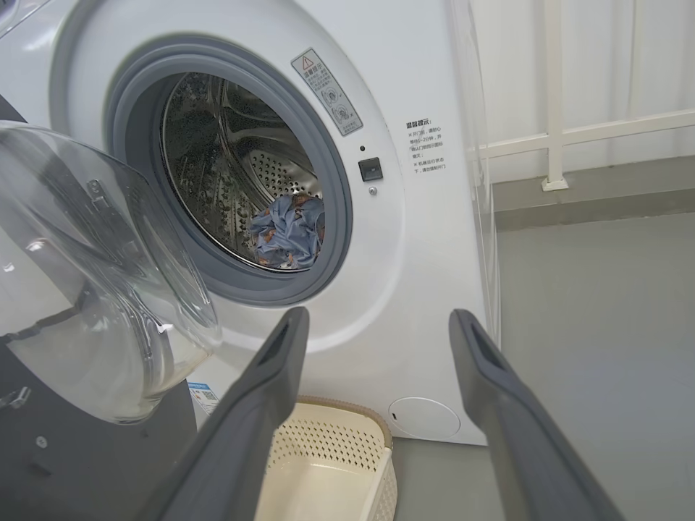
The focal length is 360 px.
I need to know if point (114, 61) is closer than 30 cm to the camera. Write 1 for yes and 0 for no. 0
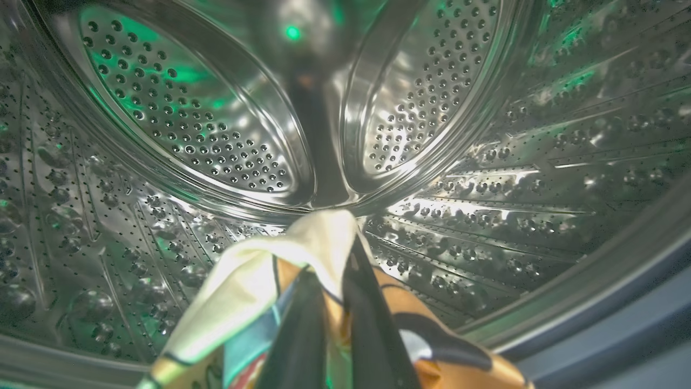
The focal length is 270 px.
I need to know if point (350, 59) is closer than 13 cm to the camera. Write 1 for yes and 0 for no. 0
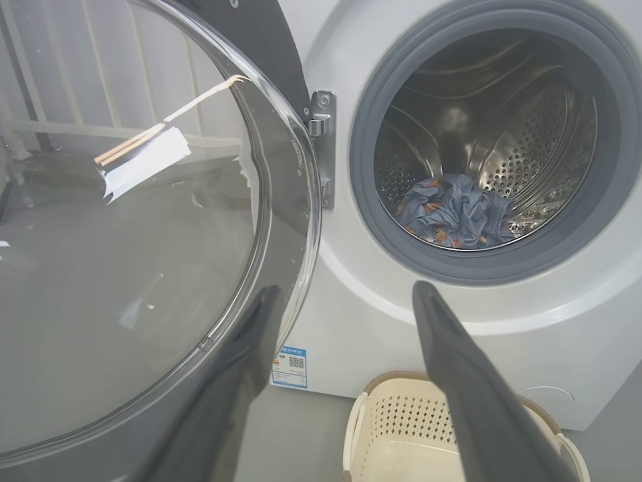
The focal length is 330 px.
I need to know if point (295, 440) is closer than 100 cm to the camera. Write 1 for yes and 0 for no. 1
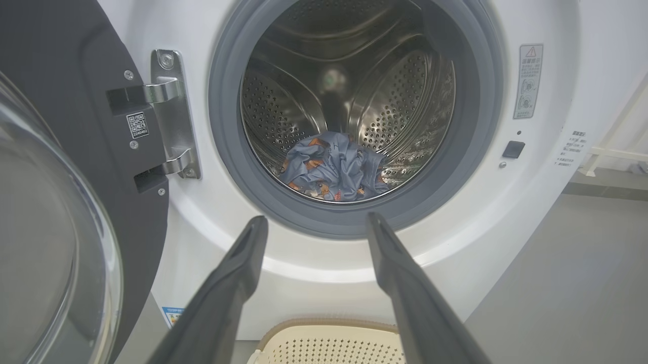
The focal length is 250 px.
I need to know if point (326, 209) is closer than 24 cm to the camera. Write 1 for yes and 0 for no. 0
